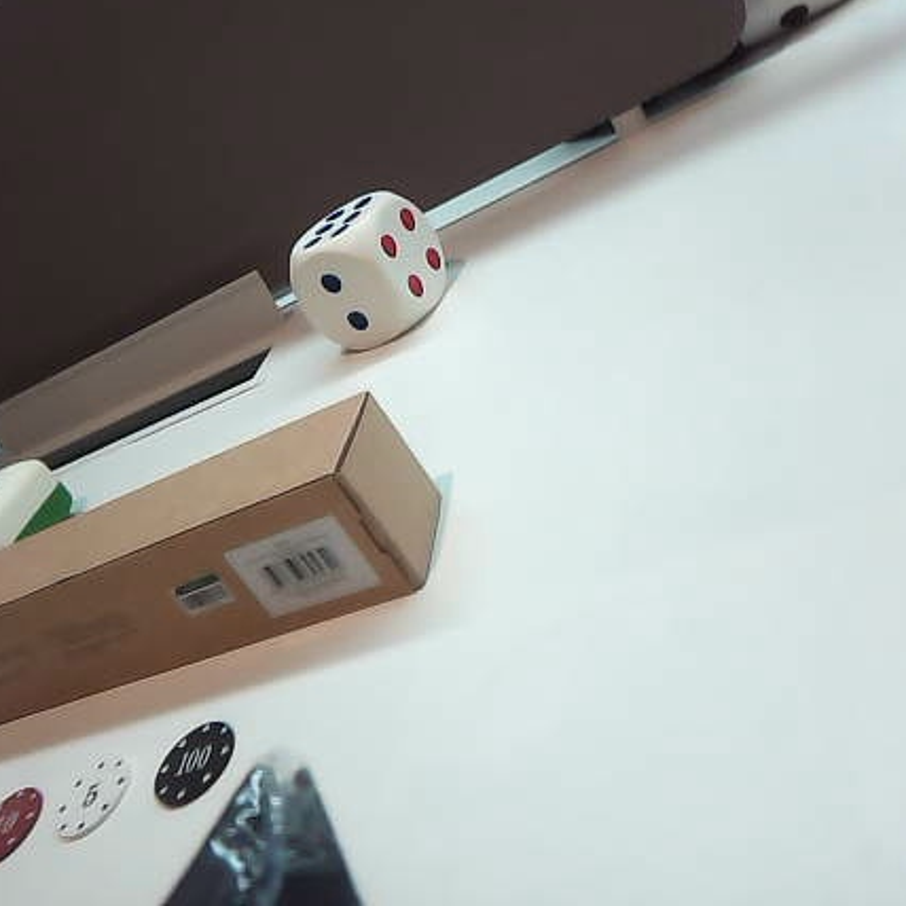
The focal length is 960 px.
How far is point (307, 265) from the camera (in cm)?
64.6
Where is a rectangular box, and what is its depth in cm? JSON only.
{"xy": [170, 576], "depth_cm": 43.4}
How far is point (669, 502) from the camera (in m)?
0.36
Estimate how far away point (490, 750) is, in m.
0.31
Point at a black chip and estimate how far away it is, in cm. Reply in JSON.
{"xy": [193, 763], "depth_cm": 39.4}
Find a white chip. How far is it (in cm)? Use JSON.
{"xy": [98, 794], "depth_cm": 41.5}
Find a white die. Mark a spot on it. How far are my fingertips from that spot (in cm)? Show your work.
Where the fingertips would meet: pixel (279, 769), depth ≈ 9.6 cm
White die: pixel (369, 272), depth ≈ 62.8 cm
Forward = object depth - fingertip depth = 62.8 - 9.6 = 53.2 cm
Right of the fingertips ≈ 0.9 cm
Down from the fingertips ≈ -11.7 cm
Distance = √(forward² + right² + down²) = √(53.2² + 0.9² + (-11.7)²) = 54.5 cm
